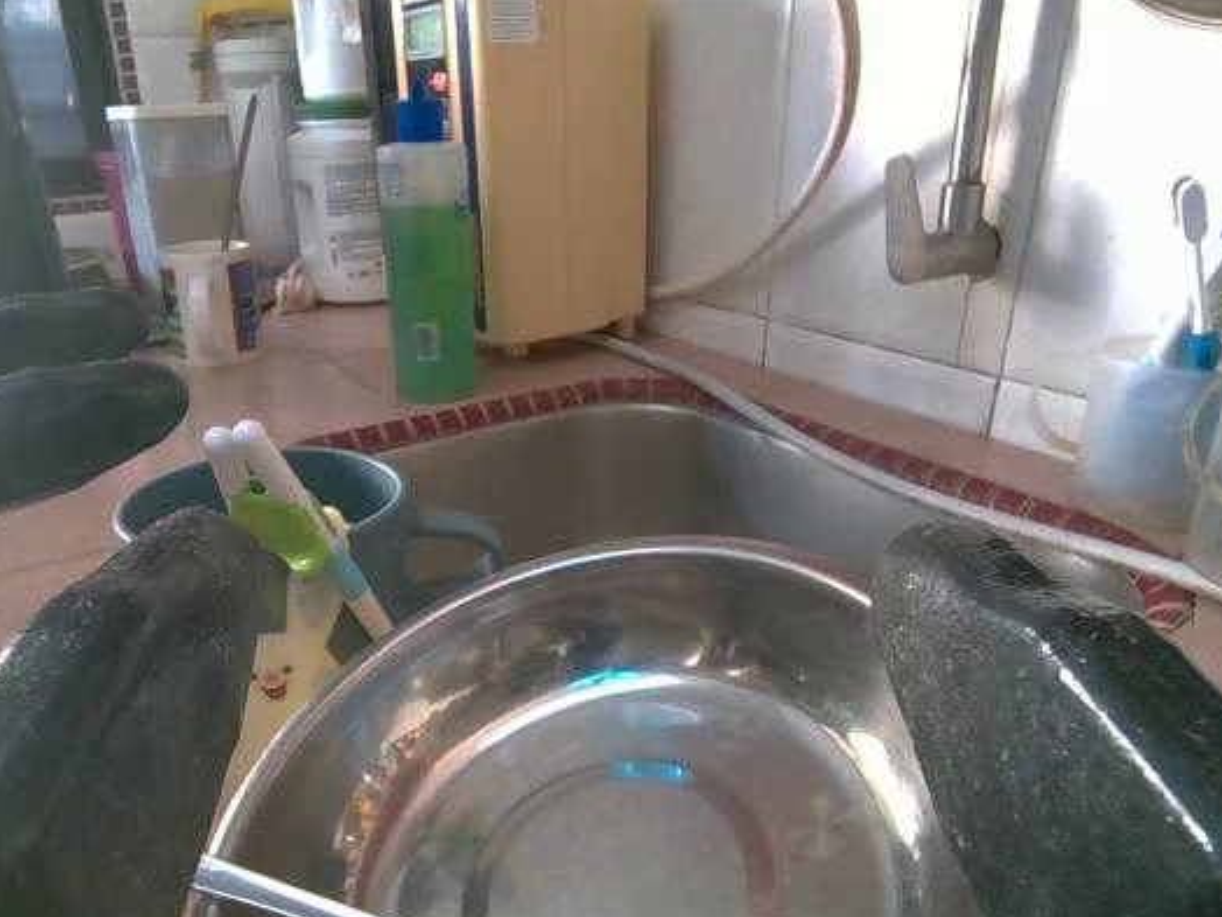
Reading the picture like a line of English text, which of the bottle @ (425,166) or the cup would you reach first? Answer: the cup
If the picture were rotated 90 degrees to the right, would the bottle @ (425,166) sit above or below the cup? Answer: below
